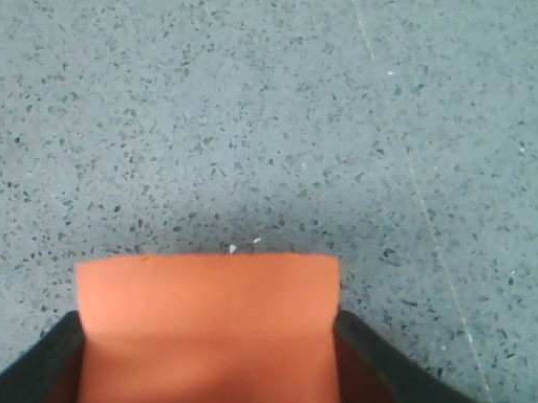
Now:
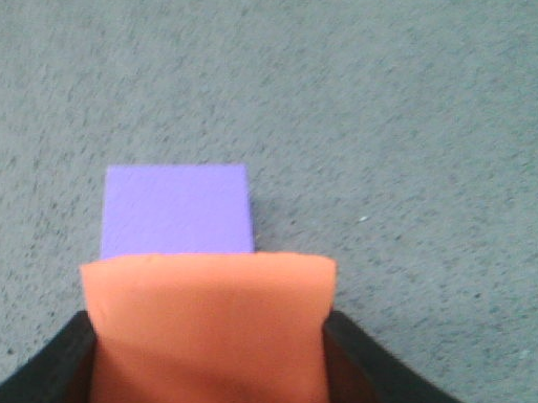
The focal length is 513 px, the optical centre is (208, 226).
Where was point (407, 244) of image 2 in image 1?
[30, 147]
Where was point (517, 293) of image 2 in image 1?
[175, 197]
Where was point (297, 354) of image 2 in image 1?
moved
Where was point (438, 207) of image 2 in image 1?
[85, 89]
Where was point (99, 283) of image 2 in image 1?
moved
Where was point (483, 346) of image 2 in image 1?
hidden
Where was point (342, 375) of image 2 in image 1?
on the gripper
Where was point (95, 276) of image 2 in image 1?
moved
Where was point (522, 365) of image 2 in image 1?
hidden
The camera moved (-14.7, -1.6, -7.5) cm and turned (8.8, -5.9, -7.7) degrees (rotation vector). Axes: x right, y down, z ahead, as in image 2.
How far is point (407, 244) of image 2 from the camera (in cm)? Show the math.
Match in image 1: (30, 147)
Lens distortion: small
Without the rotation = (30, 147) rotated by (-8.8, 5.9, 7.7) degrees = (96, 209)
Parallax in x = 96 − 407 = -311 px
Pixels from centre = 96 − 208 = -112 px
Depth = (focal length × move right − pixels from centre × move ahead) ÷ parallax = (513 × (-14.7) − (-112) × (-7.5)) ÷ (-311) = (-7541.1 − 840) ÷ (-311) = -8381.1 ÷ (-311) = 26.9 cm
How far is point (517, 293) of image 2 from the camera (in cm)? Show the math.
Match in image 1: (175, 197)
Lens distortion: small
Without the rotation = (175, 197) rotated by (-8.8, 5.9, 7.7) degrees = (227, 275)
Parallax in x = 227 − 517 = -290 px
Pixels from centre = 227 − 208 = 19 px
Depth = (focal length × move right − pixels from centre × move ahead) ÷ parallax = (513 × (-14.7) − 19 × (-7.5)) ÷ (-290) = (-7541.1 − (-142.5)) ÷ (-290) = -7398.6 ÷ (-290) = 25.5 cm
